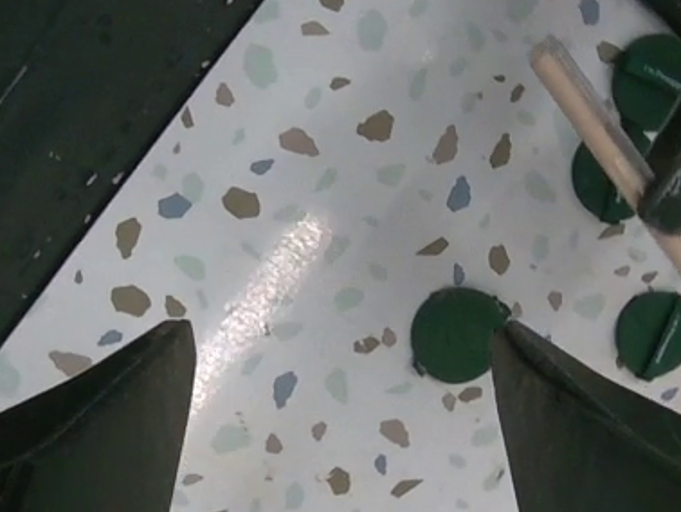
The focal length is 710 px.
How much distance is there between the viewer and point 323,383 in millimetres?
369

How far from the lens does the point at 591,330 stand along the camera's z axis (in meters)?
0.401

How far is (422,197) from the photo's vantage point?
14.47 inches

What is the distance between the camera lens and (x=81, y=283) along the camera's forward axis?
0.335m

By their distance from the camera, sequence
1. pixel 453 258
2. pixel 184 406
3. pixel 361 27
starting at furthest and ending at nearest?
1. pixel 453 258
2. pixel 361 27
3. pixel 184 406

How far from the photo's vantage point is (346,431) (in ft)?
1.232

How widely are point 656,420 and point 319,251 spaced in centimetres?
27.5

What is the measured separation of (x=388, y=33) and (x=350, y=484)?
0.235 m

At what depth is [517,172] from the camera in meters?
0.378

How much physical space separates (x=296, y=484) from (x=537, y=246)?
0.595 ft

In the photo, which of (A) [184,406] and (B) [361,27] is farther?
(B) [361,27]

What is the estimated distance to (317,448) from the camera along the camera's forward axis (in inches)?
14.69

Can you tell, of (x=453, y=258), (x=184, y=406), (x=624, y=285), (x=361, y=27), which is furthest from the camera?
(x=624, y=285)

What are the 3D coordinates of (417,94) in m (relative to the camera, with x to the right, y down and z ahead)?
(0.039, -0.082, 0.360)

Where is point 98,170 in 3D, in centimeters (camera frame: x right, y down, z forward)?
(-11.2, -4.0, 32.8)

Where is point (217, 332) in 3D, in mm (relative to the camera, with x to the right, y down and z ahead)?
(-61, 38, 353)

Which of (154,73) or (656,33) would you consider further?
(656,33)

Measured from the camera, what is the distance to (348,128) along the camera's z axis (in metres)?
0.354

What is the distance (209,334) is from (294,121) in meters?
0.113

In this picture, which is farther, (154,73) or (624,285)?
(624,285)

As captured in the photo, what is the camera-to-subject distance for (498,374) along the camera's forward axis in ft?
0.473

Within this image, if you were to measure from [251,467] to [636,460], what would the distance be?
31.2 cm

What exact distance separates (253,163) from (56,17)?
10.8 cm
